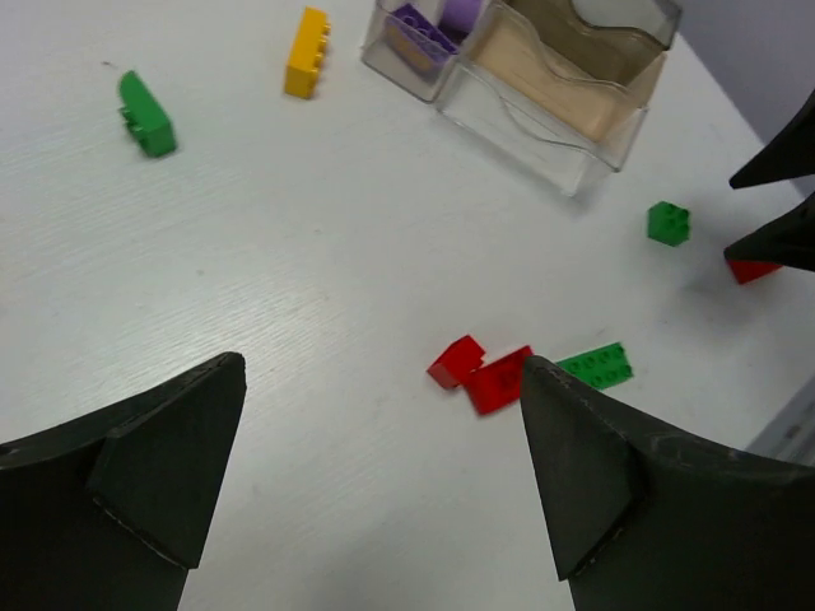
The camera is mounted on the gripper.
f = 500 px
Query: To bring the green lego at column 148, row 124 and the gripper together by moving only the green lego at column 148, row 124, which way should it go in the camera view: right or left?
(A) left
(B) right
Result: B
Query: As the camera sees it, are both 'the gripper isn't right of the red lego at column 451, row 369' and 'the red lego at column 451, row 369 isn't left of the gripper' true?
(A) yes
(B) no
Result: A
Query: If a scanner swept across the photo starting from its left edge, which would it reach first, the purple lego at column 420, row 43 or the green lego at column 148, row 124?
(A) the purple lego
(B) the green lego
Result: B
